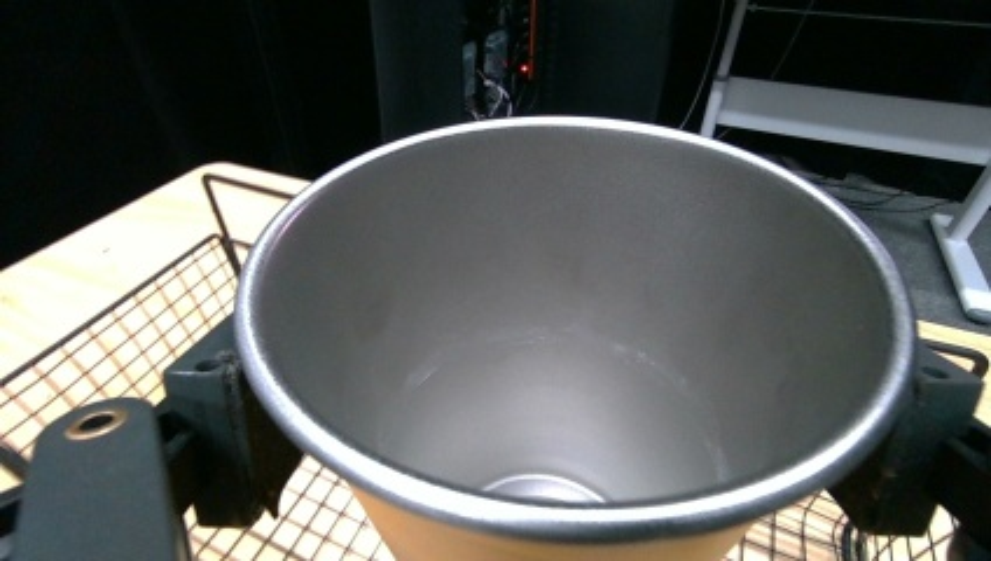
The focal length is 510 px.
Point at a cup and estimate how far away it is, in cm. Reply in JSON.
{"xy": [573, 326], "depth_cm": 13.0}
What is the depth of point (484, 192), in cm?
10.7
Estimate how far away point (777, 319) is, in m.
0.086
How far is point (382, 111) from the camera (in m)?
1.262
